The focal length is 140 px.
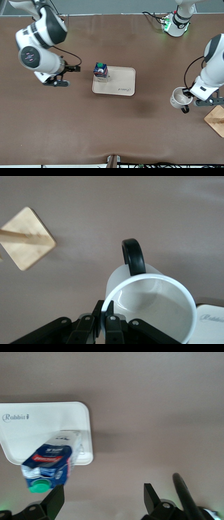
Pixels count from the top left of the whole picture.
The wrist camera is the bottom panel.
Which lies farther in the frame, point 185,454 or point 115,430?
point 185,454

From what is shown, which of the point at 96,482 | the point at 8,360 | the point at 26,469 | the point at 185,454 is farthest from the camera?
the point at 96,482

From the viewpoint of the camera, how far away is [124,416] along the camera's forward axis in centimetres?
40.5

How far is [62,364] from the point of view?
351 millimetres

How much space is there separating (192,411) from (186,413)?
0.018m

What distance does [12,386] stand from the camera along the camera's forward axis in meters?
0.376

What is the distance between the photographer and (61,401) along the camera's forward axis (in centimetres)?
39.1

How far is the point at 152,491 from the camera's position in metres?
0.129

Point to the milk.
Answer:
[48, 464]

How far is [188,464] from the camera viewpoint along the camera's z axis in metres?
0.473

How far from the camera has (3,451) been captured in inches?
18.20

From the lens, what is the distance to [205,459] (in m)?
0.461

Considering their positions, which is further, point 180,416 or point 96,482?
point 96,482

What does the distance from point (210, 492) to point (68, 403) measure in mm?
613

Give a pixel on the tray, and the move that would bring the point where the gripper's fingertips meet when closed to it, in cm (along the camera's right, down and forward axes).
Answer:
[42, 421], offset (-20.6, -10.5, 24.9)

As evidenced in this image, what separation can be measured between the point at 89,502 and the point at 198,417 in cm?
51.2

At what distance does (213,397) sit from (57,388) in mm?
438

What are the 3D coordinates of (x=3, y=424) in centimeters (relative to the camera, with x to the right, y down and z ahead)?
(-34.0, -3.7, 41.9)

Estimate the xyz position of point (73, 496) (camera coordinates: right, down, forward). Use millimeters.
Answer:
(-162, 250, 556)
